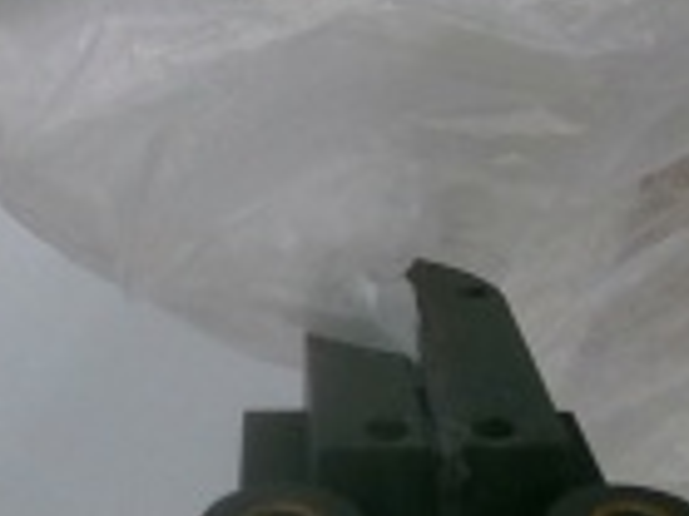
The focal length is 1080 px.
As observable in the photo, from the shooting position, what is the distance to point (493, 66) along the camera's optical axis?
0.134 metres

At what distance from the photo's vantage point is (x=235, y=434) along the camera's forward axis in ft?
0.736

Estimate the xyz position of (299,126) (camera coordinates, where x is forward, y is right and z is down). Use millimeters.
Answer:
(124, -5, -15)

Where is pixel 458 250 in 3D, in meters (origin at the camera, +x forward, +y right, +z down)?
(0.132, 0.014, -0.001)

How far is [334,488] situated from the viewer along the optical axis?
0.082 metres

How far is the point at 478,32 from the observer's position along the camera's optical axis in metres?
0.135

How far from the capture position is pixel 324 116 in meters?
0.125

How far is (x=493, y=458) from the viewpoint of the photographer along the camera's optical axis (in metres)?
0.080

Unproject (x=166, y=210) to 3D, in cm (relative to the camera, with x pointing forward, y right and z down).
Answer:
(12.4, -2.1, -0.5)

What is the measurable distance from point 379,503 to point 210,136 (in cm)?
5.5

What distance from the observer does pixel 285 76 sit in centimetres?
12.5

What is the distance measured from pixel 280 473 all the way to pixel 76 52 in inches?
2.56

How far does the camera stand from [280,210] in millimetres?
121

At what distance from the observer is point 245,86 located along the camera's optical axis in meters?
0.124
